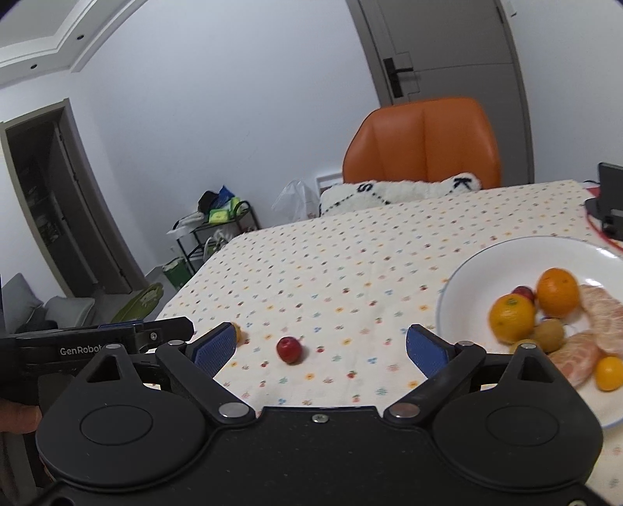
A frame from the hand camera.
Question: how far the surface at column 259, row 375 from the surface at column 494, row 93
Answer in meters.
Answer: 1.762 m

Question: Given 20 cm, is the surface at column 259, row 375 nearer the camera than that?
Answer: No

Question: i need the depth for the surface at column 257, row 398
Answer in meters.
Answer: 0.230 m

